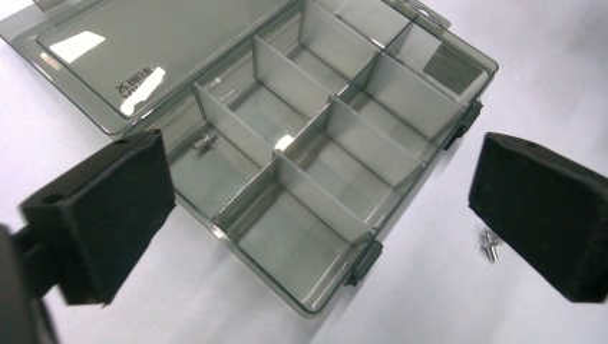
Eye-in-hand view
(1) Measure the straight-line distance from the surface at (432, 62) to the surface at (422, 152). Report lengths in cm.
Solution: 7.0 cm
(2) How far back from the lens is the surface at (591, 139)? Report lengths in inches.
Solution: 9.7 in
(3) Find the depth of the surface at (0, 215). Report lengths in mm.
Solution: 173 mm
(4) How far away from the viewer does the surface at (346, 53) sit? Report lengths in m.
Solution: 0.219 m
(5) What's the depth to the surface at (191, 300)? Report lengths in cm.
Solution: 17.0 cm
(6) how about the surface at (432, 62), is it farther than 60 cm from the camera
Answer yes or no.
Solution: no
